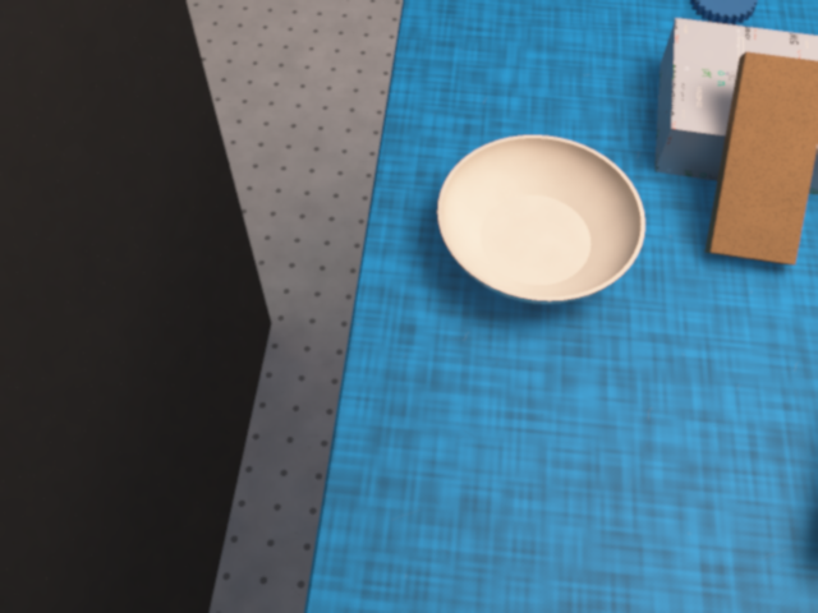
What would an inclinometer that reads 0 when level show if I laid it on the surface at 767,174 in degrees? about 35 deg
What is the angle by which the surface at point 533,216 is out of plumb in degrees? about 90 deg
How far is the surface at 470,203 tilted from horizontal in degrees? about 37 deg
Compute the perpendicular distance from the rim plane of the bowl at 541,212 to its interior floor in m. about 0.026 m
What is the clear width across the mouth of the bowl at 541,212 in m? about 0.119 m
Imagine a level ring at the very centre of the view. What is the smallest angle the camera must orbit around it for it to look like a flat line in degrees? about 59 deg
